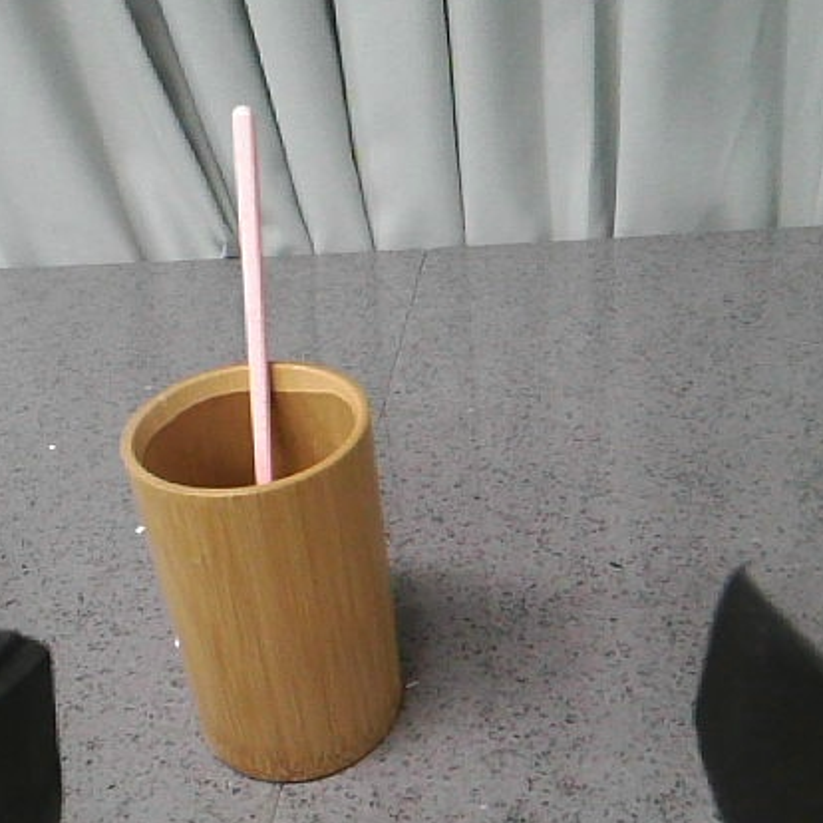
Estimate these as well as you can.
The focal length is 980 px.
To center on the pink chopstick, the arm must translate left.
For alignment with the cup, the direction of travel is left.
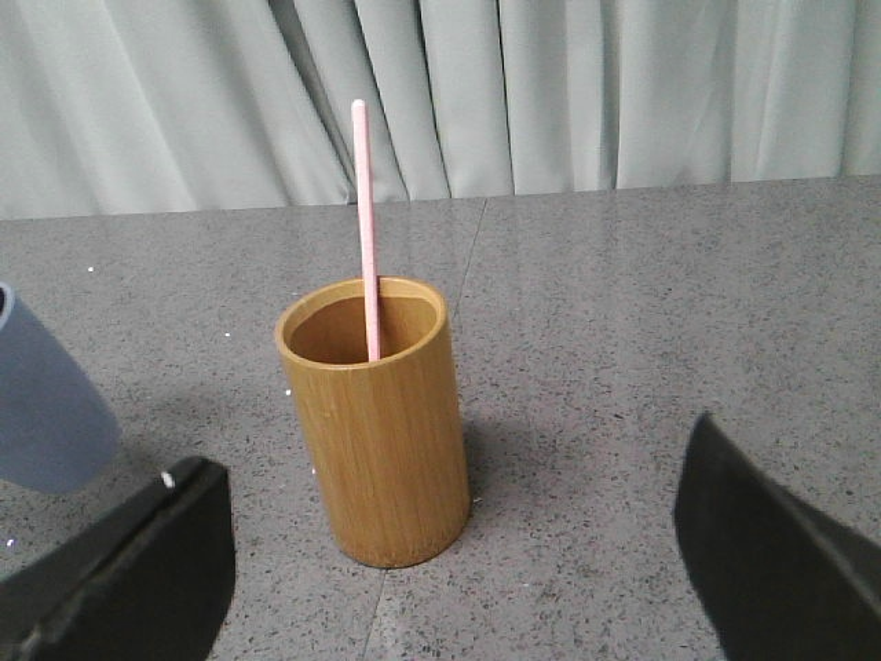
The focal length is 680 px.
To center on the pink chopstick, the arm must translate left.
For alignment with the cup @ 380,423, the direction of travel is left.
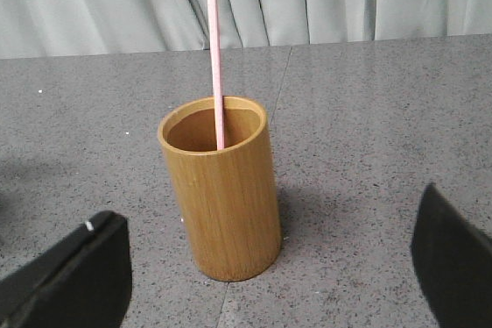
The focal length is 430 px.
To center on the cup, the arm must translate left.
